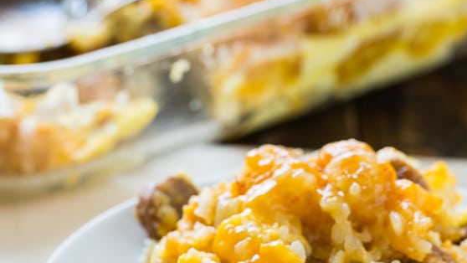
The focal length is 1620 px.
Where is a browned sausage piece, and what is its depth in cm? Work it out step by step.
Location: (164, 205)
Edges: (145, 229), (186, 176)
Size in pixels = sqrt((186 - 145)^2 + (229 - 176)^2) = 67 px
Physical size ≈ 2.0 cm
Distance from the camera = focal length * physical size / size in pixels = 1620 * 2.0 / 67 = 48.4 cm
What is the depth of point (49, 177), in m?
0.58
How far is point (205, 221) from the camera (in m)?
0.46
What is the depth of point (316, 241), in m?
0.45
